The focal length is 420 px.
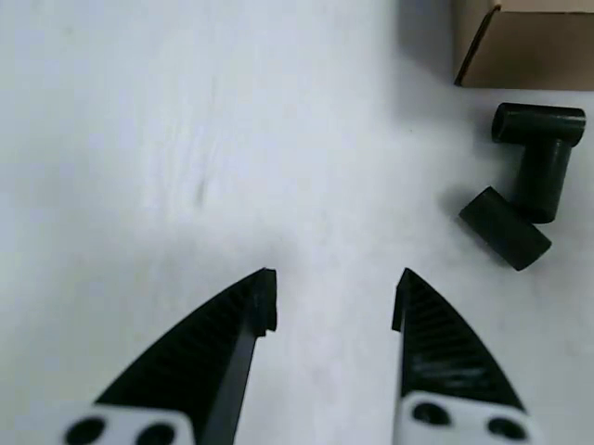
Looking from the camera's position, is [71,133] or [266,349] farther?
[71,133]

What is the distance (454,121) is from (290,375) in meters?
0.142

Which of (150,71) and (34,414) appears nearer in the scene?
(34,414)

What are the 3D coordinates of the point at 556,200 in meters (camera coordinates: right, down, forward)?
(0.109, -0.009, 0.177)

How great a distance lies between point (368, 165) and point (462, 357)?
12.4 centimetres

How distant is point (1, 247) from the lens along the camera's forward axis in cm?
20.4

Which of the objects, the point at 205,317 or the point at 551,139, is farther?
the point at 551,139

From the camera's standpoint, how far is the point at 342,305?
183mm

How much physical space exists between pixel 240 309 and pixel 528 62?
170 millimetres

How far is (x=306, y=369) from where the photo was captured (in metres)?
0.176

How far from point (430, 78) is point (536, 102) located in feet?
0.172

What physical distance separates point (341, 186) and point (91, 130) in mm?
135

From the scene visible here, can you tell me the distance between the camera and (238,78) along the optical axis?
8.85 inches

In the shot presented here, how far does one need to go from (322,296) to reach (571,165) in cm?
13.0

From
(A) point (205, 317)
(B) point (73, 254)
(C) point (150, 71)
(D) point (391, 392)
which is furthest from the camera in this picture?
(C) point (150, 71)

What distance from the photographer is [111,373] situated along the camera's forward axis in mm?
182

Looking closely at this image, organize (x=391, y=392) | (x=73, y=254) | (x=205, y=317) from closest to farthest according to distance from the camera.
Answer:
(x=205, y=317) < (x=391, y=392) < (x=73, y=254)

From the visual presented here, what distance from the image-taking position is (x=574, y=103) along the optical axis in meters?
0.205

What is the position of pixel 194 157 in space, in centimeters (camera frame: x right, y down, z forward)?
(-5.2, -3.3, 21.2)

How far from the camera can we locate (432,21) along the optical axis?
0.742 feet

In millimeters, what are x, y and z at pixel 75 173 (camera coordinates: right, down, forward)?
(-112, -25, 214)

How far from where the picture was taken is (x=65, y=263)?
0.199m

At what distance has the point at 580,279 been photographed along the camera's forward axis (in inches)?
7.03
